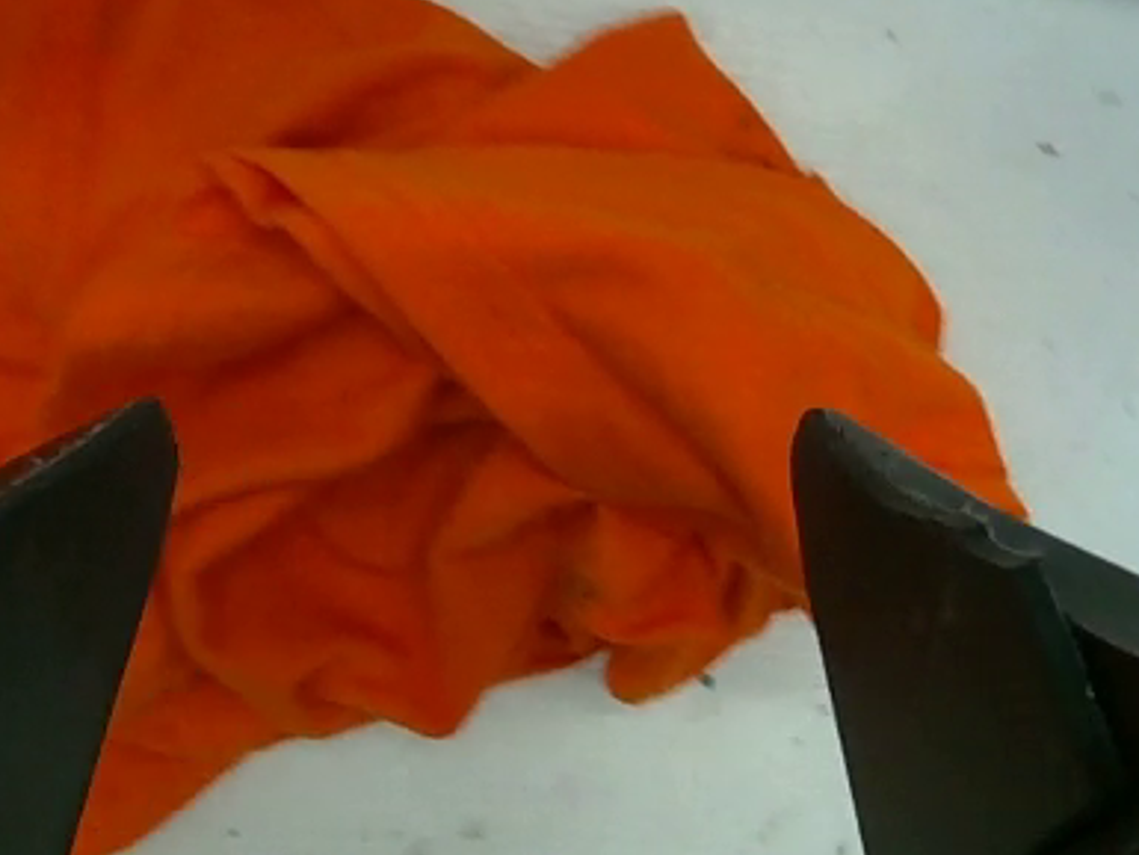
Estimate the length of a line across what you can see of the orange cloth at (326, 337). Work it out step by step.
True span ≈ 20.7 cm
Edge pixels: (173, 808), (435, 7)
Span in pixels = √((435 − 173)² + (808 − 7)²) = 843 px
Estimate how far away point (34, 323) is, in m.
0.275
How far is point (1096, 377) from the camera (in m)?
0.309
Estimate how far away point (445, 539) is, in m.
0.238
